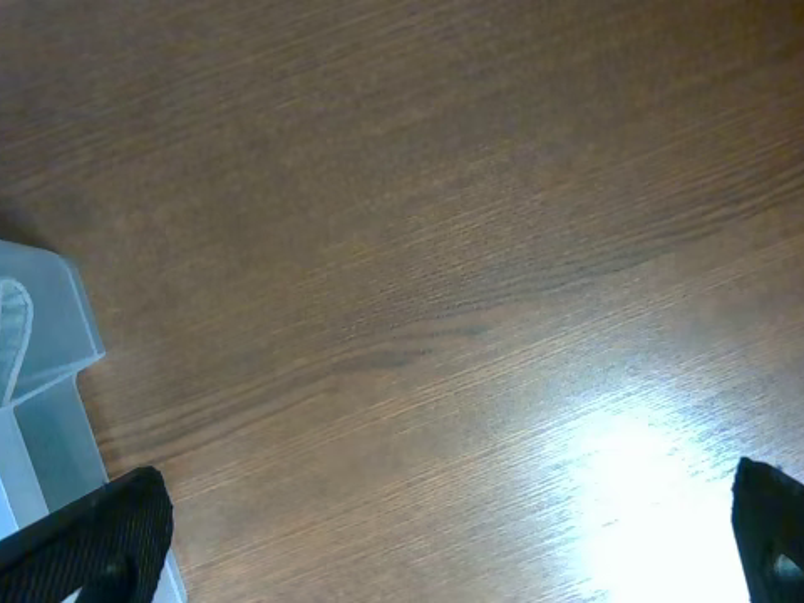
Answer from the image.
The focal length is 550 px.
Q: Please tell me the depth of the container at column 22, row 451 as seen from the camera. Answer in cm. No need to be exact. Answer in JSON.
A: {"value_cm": 21}
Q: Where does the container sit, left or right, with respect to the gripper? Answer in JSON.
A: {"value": "left"}
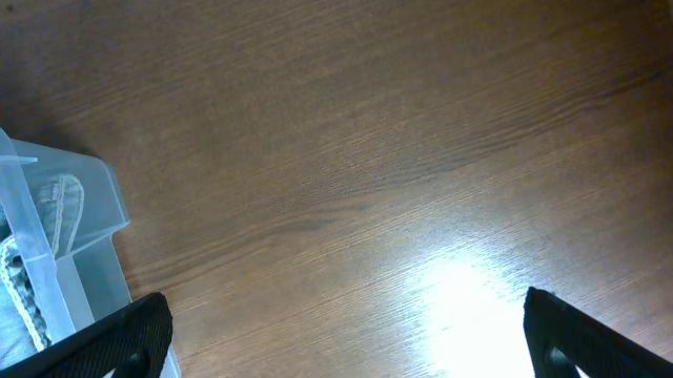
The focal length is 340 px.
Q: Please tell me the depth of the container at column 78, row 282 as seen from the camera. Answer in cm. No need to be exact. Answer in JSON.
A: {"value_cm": 21}
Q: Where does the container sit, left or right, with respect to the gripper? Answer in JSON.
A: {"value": "left"}
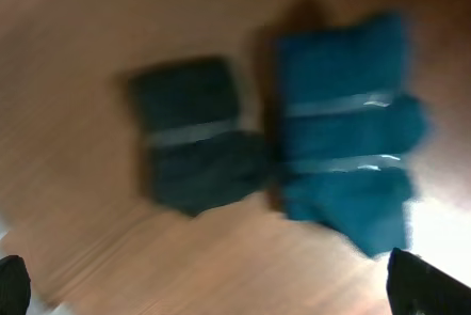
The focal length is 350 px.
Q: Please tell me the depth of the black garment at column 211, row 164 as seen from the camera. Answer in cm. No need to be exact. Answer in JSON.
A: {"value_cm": 35}
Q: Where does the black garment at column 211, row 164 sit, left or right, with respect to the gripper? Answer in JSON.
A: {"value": "right"}
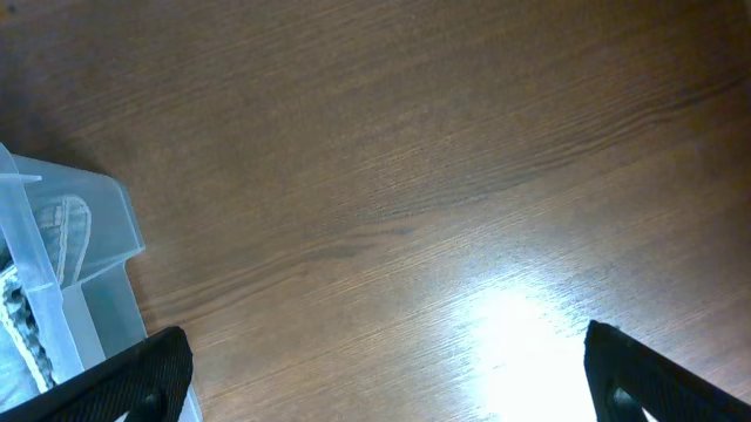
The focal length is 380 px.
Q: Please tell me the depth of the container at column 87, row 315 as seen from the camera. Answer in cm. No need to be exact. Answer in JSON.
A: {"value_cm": 21}
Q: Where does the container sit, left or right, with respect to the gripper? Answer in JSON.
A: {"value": "left"}
